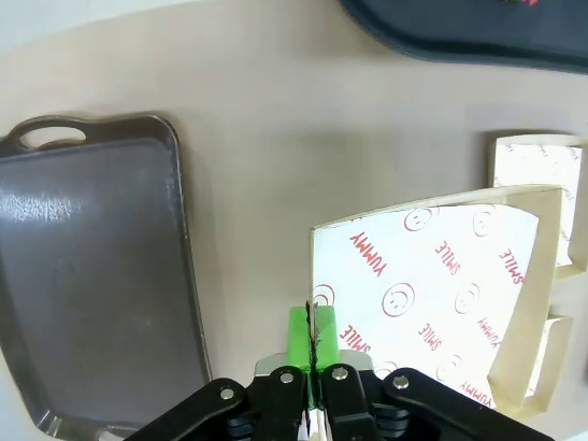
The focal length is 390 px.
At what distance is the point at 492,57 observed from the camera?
31.2 centimetres

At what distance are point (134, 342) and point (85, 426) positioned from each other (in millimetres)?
185

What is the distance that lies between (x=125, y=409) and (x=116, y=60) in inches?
15.48

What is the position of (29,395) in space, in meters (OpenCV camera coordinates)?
(-0.357, 0.236, 0.400)

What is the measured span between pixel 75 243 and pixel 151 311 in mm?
106

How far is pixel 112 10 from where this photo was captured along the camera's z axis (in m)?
0.31

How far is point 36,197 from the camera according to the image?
35.2 centimetres

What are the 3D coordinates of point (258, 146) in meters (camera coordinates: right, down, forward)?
(-0.032, -0.065, 0.339)

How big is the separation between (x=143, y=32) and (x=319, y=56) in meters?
0.17

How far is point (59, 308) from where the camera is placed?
0.38 meters

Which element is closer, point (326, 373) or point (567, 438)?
point (326, 373)

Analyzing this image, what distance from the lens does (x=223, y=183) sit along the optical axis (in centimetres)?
34.7

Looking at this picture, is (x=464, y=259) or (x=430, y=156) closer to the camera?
(x=464, y=259)

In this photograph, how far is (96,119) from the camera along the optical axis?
335 mm

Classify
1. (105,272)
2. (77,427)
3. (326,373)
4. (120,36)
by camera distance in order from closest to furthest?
(326,373) → (120,36) → (105,272) → (77,427)

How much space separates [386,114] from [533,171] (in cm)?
16.5

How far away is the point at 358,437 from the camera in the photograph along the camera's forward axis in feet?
0.26

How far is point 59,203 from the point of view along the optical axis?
0.35 meters

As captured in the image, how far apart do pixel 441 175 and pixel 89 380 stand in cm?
45.5

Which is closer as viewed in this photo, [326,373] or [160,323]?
[326,373]

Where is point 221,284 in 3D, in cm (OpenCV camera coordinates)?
(-7.0, 6.2, 36.9)

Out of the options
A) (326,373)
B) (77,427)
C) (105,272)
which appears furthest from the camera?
(77,427)

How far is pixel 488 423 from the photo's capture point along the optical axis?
0.254ft
